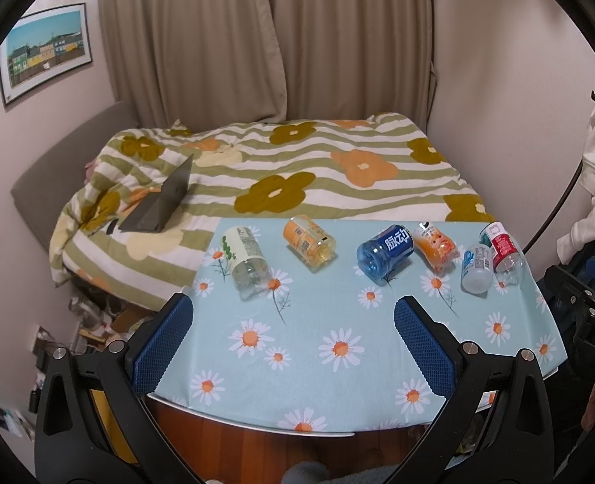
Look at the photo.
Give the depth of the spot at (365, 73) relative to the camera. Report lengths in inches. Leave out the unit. 49.1
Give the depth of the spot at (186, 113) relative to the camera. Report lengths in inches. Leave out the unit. 55.9
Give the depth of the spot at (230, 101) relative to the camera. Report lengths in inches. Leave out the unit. 52.1
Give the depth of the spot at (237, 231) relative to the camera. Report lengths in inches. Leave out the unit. 15.9
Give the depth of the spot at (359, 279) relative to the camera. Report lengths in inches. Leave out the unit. 15.6
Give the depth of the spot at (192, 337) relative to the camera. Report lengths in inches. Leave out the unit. 13.2
